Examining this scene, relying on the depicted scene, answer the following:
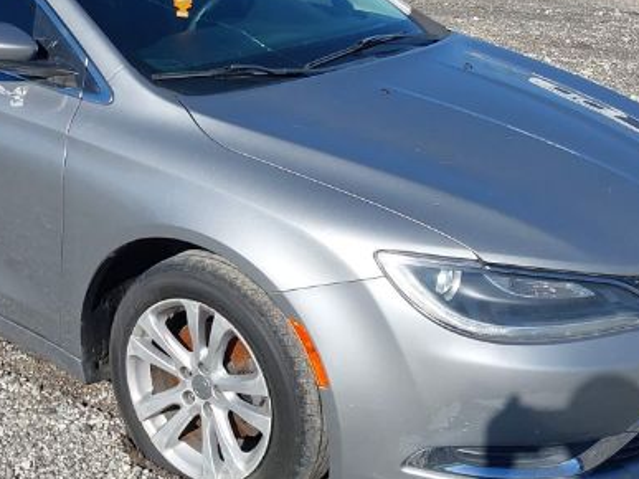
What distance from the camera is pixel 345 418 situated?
2700mm

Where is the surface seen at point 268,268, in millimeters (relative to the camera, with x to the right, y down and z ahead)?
(-128, 70, 2678)

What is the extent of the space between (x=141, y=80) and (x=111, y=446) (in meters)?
1.12

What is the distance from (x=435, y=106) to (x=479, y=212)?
65 cm

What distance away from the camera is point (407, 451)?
8.88 ft

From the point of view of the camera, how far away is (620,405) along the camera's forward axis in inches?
108

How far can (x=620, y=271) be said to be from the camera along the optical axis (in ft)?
8.99

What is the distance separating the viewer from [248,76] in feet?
10.7

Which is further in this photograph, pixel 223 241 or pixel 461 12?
pixel 461 12

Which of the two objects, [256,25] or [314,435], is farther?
[256,25]

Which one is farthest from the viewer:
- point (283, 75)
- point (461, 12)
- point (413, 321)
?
point (461, 12)

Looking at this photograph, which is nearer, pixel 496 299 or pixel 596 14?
pixel 496 299

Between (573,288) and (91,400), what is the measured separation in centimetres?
165

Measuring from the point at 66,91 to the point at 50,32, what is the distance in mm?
217

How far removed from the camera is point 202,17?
11.3 feet

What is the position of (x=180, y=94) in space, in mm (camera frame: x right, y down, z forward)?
(-394, -411, 3020)

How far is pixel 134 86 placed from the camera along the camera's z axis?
3.01 meters

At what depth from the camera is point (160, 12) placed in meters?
3.35

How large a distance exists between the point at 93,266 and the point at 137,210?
26 centimetres

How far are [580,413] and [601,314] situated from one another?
0.79 feet

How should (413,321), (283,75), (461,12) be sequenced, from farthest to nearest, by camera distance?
(461,12) > (283,75) > (413,321)

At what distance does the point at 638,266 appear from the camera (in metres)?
2.78

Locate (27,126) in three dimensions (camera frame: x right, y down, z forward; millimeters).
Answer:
(-868, -333, 3114)
